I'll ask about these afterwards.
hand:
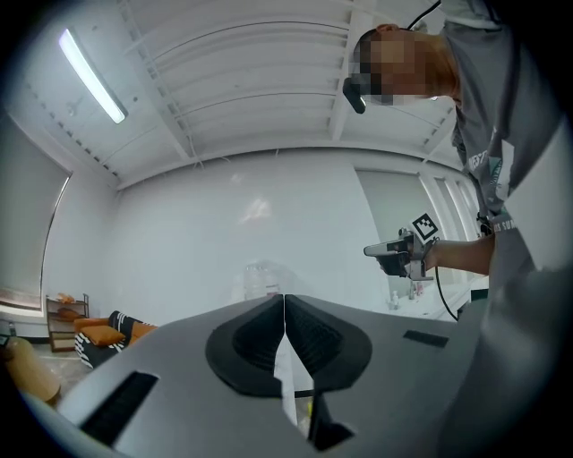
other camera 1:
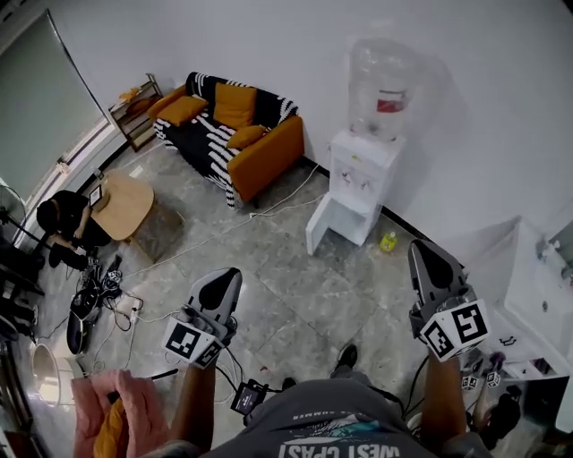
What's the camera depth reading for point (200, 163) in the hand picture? around 1.56 meters
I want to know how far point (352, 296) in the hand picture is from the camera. around 1.00 meters
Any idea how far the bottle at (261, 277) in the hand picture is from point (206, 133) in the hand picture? around 1.73 meters
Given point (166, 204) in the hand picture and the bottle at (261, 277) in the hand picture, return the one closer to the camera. the bottle at (261, 277) in the hand picture
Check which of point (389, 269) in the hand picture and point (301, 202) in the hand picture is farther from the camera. point (301, 202) in the hand picture
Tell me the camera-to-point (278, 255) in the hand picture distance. around 1.15 meters
